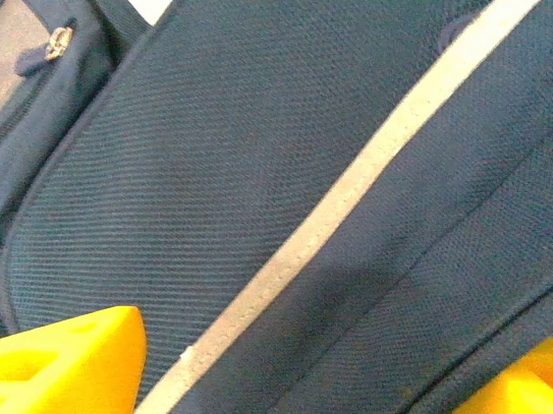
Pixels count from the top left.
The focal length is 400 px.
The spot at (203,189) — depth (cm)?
13.0
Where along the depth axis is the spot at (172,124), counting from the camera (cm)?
13.9
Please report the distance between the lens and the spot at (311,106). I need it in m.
0.119
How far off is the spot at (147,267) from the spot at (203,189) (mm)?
33
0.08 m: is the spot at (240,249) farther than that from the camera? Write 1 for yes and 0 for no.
1
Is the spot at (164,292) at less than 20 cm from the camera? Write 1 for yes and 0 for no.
1
